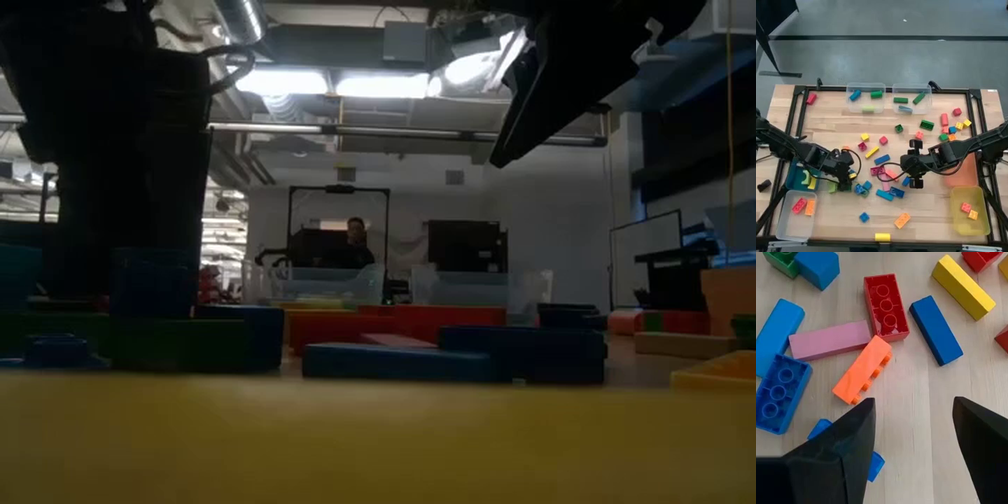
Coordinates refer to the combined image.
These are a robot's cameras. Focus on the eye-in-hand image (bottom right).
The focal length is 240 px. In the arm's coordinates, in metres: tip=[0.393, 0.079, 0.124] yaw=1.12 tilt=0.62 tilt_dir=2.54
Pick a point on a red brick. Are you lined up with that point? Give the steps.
Red brick: pixel (885, 306)
Where the gripper would land, going straight down: (886, 423)
Offset right in the picture ≈ -0.004 m
Offset up in the picture ≈ 0.112 m
Picture right, in the arm's axes = (cos(yaw), sin(yaw)) = (cos(1.12), sin(1.12)) = (0.436, 0.900)
Picture up, in the arm's axes = (-sin(yaw), cos(yaw)) = (-0.900, 0.436)
Move = offset right × picture right + offset up × picture up = -0.004 × (0.436, 0.900) + 0.112 × (-0.900, 0.436) = (-0.103, 0.045) m
Goal = tip + move = (0.393, 0.079) + (-0.103, 0.045) = (0.290, 0.124) m
Distance to move = √((-0.103)² + 0.045²) = 0.112 m
Lined up (within 0.02 m)? 0.112 ≥ 0.02, so no
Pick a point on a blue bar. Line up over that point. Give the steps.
Blue bar: pixel (936, 329)
Where the gripper would land, going straight down: (886, 423)
Offset right in the picture ≈ 0.048 m
Offset up in the picture ≈ 0.093 m
Picture right, in the arm's axes = (cos(yaw), sin(yaw)) = (cos(1.12), sin(1.12)) = (0.436, 0.900)
Picture up, in the arm's axes = (-sin(yaw), cos(yaw)) = (-0.900, 0.436)
Move = offset right × picture right + offset up × picture up = 0.048 × (0.436, 0.900) + 0.093 × (-0.900, 0.436) = (-0.063, 0.084) m
Goal = tip + move = (0.393, 0.079) + (-0.063, 0.084) = (0.330, 0.163) m
Distance to move = √((-0.063)² + 0.084²) = 0.105 m
Already lined up (within 0.02 m)? 0.105 ≥ 0.02, so no
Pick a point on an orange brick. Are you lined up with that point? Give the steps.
Orange brick: pixel (863, 369)
Where the gripper would land, going straight down: (886, 423)
Offset right in the picture ≈ -0.024 m
Offset up in the picture ≈ 0.044 m
Picture right, in the arm's axes = (cos(yaw), sin(yaw)) = (cos(1.12), sin(1.12)) = (0.436, 0.900)
Picture up, in the arm's axes = (-sin(yaw), cos(yaw)) = (-0.900, 0.436)
Move = offset right × picture right + offset up × picture up = -0.024 × (0.436, 0.900) + 0.044 × (-0.900, 0.436) = (-0.050, -0.002) m
Goal = tip + move = (0.393, 0.079) + (-0.050, -0.002) = (0.343, 0.077) m
Distance to move = √((-0.050)² + (-0.002)²) = 0.050 m
Lined up (within 0.02 m)? 0.050 ≥ 0.02, so no
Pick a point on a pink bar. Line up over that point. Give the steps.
Pink bar: pixel (831, 339)
Where the gripper would land, going straight down: (886, 423)
Offset right in the picture ≈ -0.054 m
Offset up in the picture ≈ 0.076 m
Picture right, in the arm's axes = (cos(yaw), sin(yaw)) = (cos(1.12), sin(1.12)) = (0.436, 0.900)
Picture up, in the arm's axes = (-sin(yaw), cos(yaw)) = (-0.900, 0.436)
Move = offset right × picture right + offset up × picture up = -0.054 × (0.436, 0.900) + 0.076 × (-0.900, 0.436) = (-0.092, -0.015) m
Goal = tip + move = (0.393, 0.079) + (-0.092, -0.015) = (0.301, 0.064) m
Distance to move = √((-0.092)² + (-0.015)²) = 0.093 m
Already lined up (within 0.02 m)? 0.093 ≥ 0.02, so no
